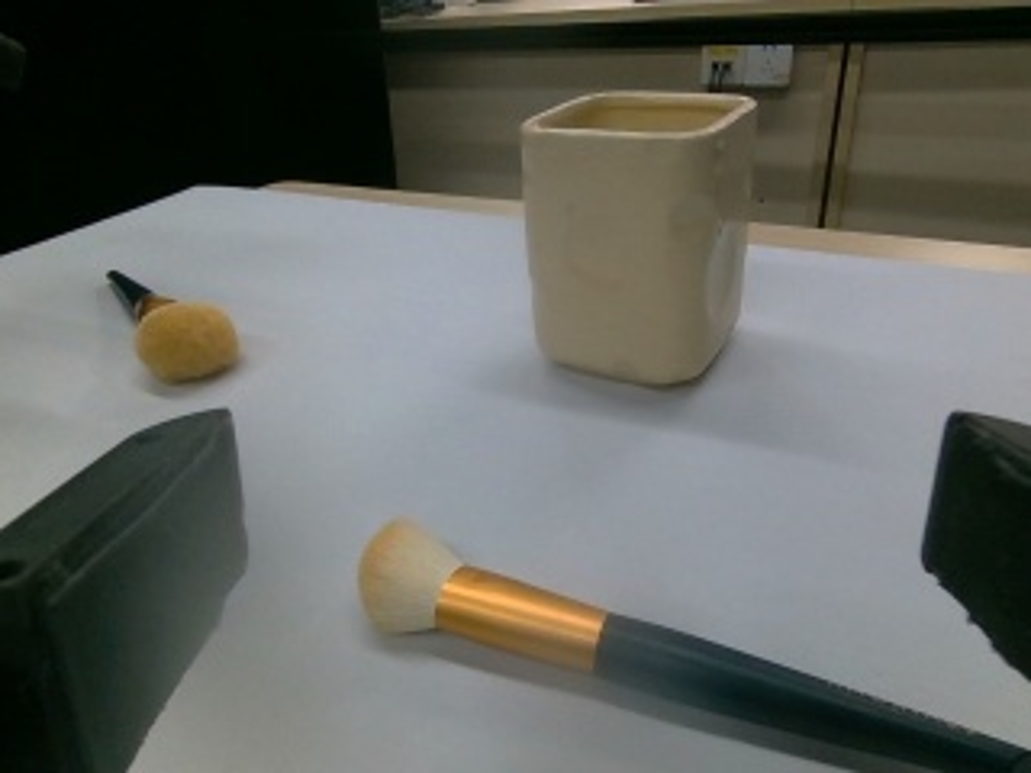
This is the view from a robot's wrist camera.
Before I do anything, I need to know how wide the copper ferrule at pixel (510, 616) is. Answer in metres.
0.017 metres

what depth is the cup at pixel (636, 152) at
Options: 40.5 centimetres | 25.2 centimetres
25.2 centimetres

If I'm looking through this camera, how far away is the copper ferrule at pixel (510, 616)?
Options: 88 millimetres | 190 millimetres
190 millimetres

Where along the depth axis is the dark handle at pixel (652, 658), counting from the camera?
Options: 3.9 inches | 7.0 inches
7.0 inches

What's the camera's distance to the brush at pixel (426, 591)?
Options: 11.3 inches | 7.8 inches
7.8 inches

